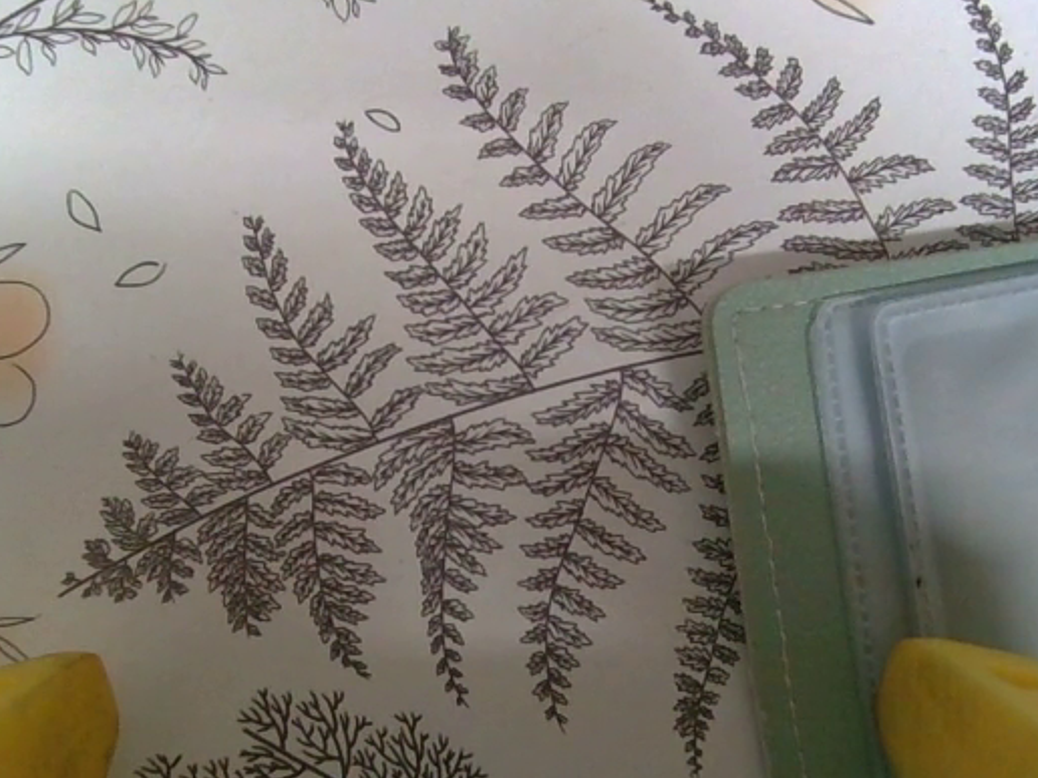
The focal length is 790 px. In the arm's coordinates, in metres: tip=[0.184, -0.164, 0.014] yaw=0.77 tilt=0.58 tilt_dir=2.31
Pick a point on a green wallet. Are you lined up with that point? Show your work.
Green wallet: pixel (922, 407)
Where the gripper would land: (497, 674)
Gap right in the image ≈ 0.054 m
Gap up in the image ≈ 0.033 m
Image right, in the arm's axes = (cos(yaw), sin(yaw)) = (cos(0.77), sin(0.77)) = (0.718, 0.696)
Image up, in the arm's axes = (-sin(yaw), cos(yaw)) = (-0.696, 0.718)
Move = gap right × image right + gap up × image up = 0.054 × (0.718, 0.696) + 0.033 × (-0.696, 0.718) = (0.016, 0.061) m
New position = tip + move = (0.184, -0.164) + (0.016, 0.061) = (0.200, -0.103) m
Distance to move = √(0.016² + 0.061²) = 0.063 m
Lined up (within 0.02 m)? 0.063 ≥ 0.02, so no
